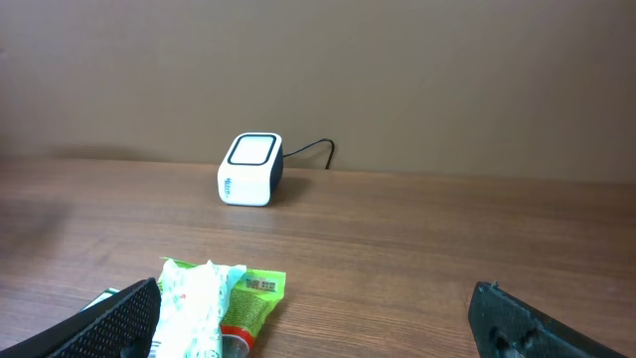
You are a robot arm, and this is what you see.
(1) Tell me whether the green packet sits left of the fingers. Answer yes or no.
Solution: yes
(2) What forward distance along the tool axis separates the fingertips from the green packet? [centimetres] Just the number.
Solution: 17.1
